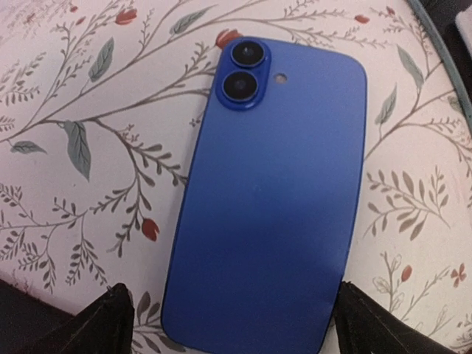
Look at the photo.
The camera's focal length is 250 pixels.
**Question:** Tell me the end-effector-frame translation to the blue phone seen at column 266, row 225.
Options: 1.2 cm to the right / 2.7 cm up / 1.7 cm forward | 1.2 cm to the right / 2.7 cm down / 1.7 cm forward
**Answer:** 1.2 cm to the right / 2.7 cm up / 1.7 cm forward

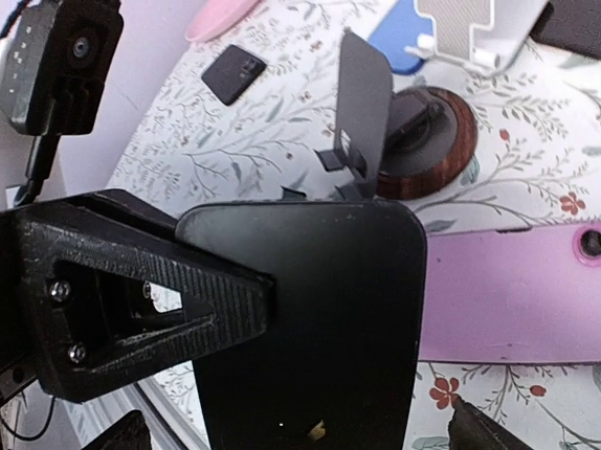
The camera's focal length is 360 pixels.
**Question:** Tell me the end-effector-frame translation to the phone seen at column 537, row 295.
Options: 11.7 cm to the right / 0.5 cm up / 5.9 cm forward | 11.7 cm to the left / 0.5 cm up / 5.9 cm forward
**Answer:** 11.7 cm to the right / 0.5 cm up / 5.9 cm forward

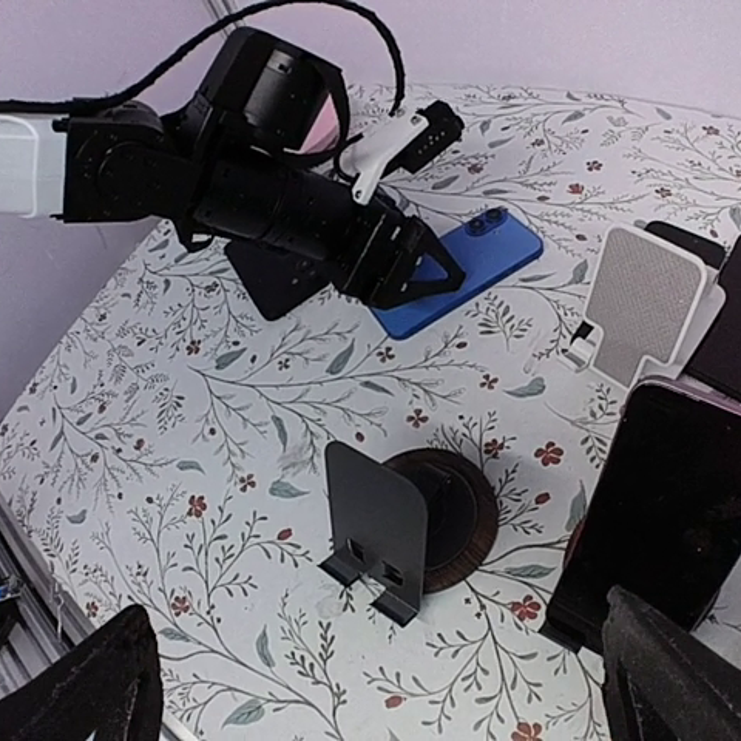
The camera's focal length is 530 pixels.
**Question:** Tell me the end-effector-frame translation to the blue phone seen at column 493, row 246.
Options: 9.7 cm to the right / 0.1 cm up / 35.2 cm forward | 9.7 cm to the left / 0.1 cm up / 35.2 cm forward
**Answer:** 9.7 cm to the right / 0.1 cm up / 35.2 cm forward

